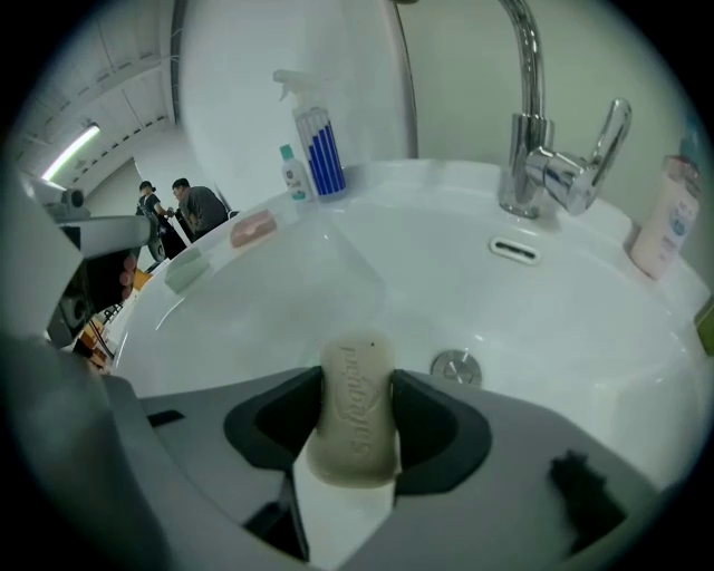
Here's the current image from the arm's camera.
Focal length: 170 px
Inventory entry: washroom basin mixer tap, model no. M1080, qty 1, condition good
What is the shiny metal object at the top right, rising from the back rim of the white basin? A chrome faucet
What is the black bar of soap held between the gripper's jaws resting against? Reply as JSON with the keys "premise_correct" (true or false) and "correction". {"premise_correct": false, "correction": "The bar of soap held between the jaws is pale cream, not black."}
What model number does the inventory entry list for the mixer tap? M1080
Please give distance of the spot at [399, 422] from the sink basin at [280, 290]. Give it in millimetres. 253 mm
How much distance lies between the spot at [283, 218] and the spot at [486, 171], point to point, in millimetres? 342 mm
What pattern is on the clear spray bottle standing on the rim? Blue vertical stripes
